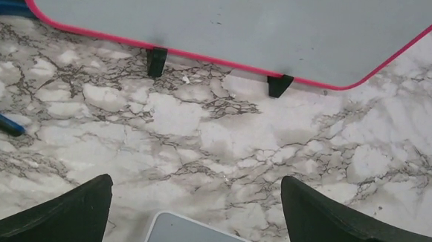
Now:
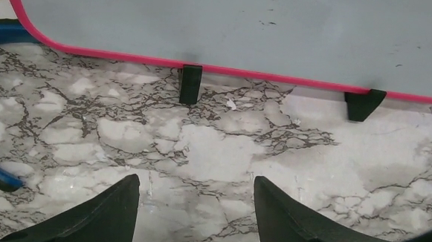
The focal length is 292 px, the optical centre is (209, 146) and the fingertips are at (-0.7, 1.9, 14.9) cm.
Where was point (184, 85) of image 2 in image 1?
[153, 62]
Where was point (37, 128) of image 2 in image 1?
[33, 88]
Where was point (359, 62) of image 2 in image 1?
[276, 55]
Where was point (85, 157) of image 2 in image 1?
[73, 113]
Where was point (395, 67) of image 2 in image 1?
[299, 61]
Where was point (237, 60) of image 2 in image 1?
[192, 47]
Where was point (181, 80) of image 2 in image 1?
[150, 58]
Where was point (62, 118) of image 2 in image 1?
[53, 81]
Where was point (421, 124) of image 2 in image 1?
[317, 102]
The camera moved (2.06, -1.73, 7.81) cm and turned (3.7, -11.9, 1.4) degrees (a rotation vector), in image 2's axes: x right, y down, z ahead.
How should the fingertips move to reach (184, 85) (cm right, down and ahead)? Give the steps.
Match in image 1: (153, 62)
Lens distortion: small
With the camera's turn undone = (153, 62) rotated by (-3.7, 11.9, -1.4) degrees = (213, 84)
Shift in x = 213 - 184 = 29 px
Pixels from centre = 213 - 209 = 4 px
Depth = (focal length * move right - pixels from centre * move ahead) / shift = (292 * 2.06 - 4 * 7.81) / 29 = (601.52 - 31.24) / 29 = 570.28 / 29 = 19.7 cm
Right of the camera = (x - centre x) * depth / focal length = (184 - 209) * 19.7 / 292 = -1.7 cm
Down from the camera = (y - centre y) * depth / focal length = (85 - 146) * 19.7 / 292 = -4.1 cm
Offset = (right, down, depth) - fingertips = (-1.7, -4.1, 19.7) - (-0.7, 1.9, 14.9) = (-1.0, -6.0, 4.8) cm
Between the fingers? no
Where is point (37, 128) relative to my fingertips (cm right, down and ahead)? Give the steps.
Match in image 1: (33, 88)
Lens distortion: small
With the camera's turn undone = (33, 88) rotated by (-3.7, 11.9, -1.4) degrees = (108, 115)
Shift in x = 108 - 37 = 71 px
Pixels from centre = 108 - 209 = -101 px
Depth = (focal length * move right - pixels from centre * move ahead) / shift = (292 * 2.06 - (-101) * 7.81) / 71 = (601.52 - (-788.81)) / 71 = 1390.33 / 71 = 19.6 cm
Right of the camera = (x - centre x) * depth / focal length = (37 - 209) * 19.6 / 292 = -11.5 cm
Down from the camera = (y - centre y) * depth / focal length = (128 - 146) * 19.6 / 292 = -1.2 cm
Offset = (right, down, depth) - fingertips = (-11.5, -1.2, 19.6) - (-0.7, 1.9, 14.9) = (-10.8, -3.1, 4.7) cm
Between the fingers? no
